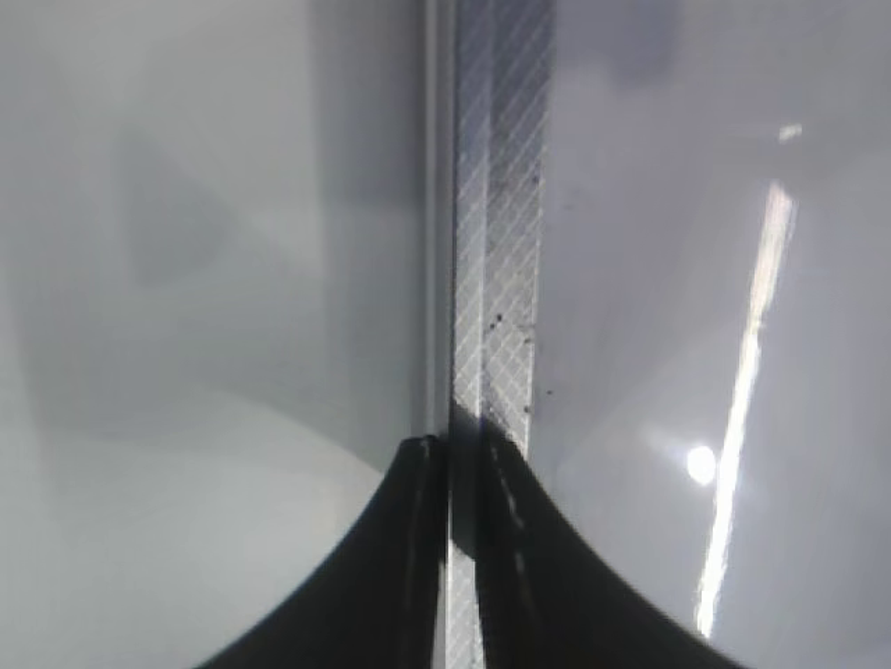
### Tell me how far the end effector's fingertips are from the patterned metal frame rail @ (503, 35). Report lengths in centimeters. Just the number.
7.4

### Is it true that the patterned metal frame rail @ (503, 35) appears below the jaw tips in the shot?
no

